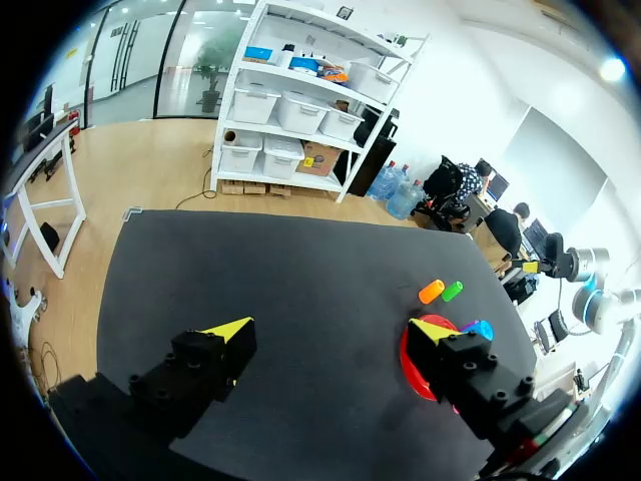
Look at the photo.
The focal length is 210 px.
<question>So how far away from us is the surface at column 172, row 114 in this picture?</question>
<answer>Approximately 188.1 centimeters</answer>
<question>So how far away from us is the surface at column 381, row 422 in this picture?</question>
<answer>Approximately 21.0 centimeters</answer>
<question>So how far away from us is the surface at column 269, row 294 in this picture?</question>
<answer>Approximately 28.6 centimeters</answer>
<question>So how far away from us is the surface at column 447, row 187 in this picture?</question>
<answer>Approximately 190.0 centimeters</answer>
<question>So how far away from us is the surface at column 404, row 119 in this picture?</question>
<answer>Approximately 188.1 centimeters</answer>
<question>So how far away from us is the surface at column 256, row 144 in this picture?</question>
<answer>Approximately 131.3 centimeters</answer>
